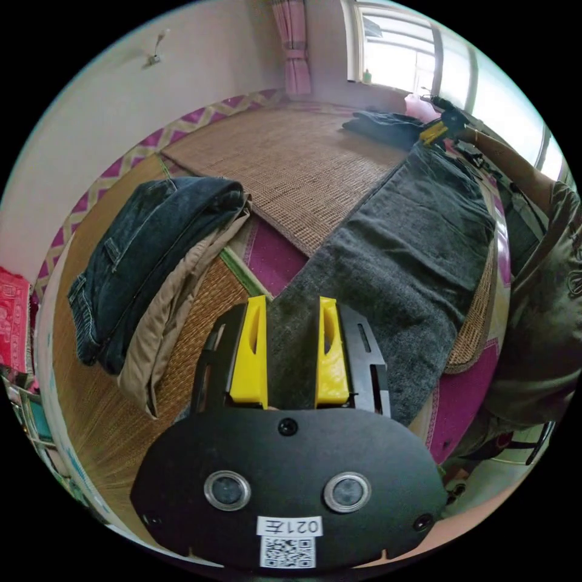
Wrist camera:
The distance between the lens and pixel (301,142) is 47 cm.
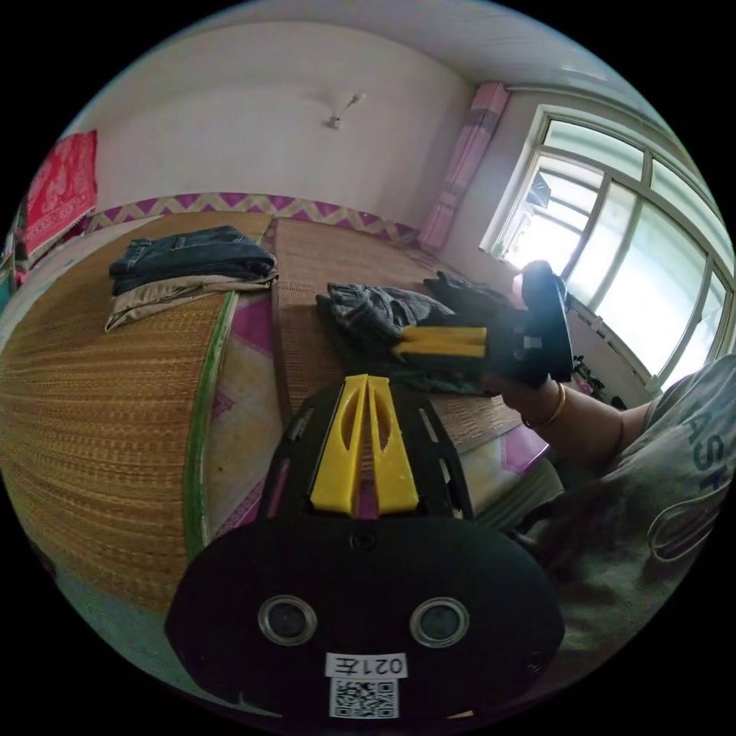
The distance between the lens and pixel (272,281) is 48 cm.
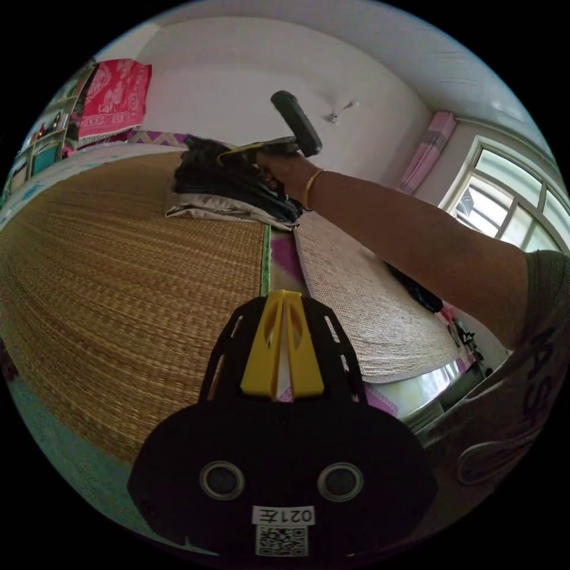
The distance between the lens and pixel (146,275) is 19 cm.
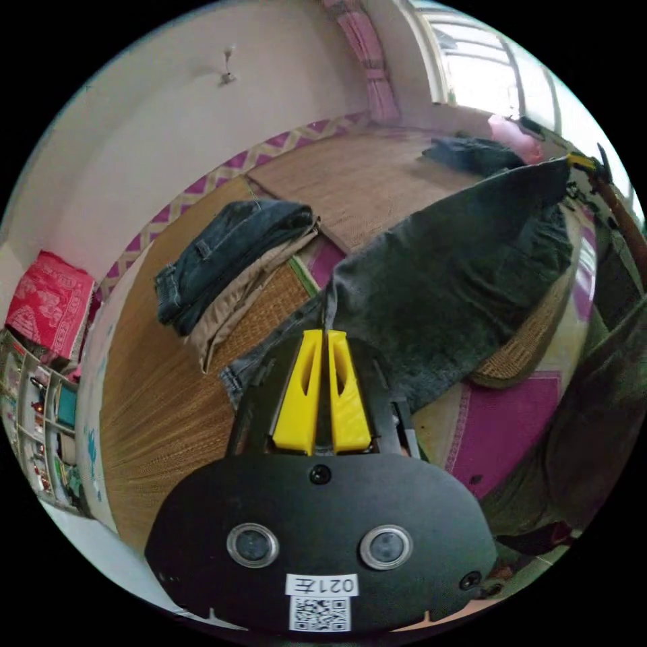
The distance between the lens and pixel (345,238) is 39 cm.
